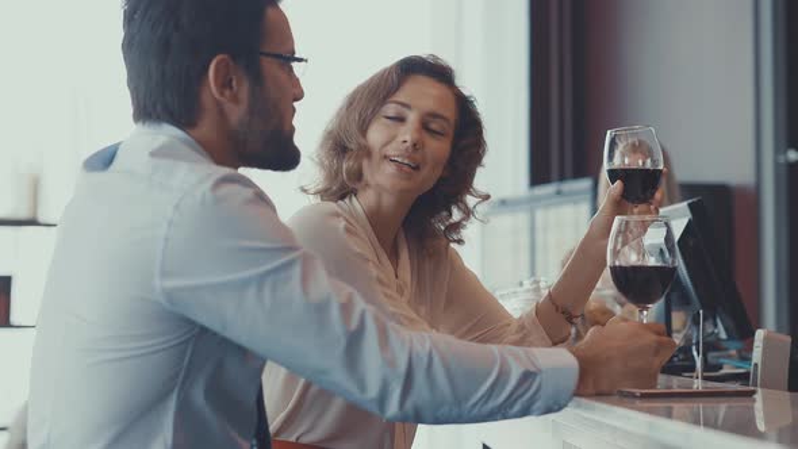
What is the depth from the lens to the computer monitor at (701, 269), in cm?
211.5
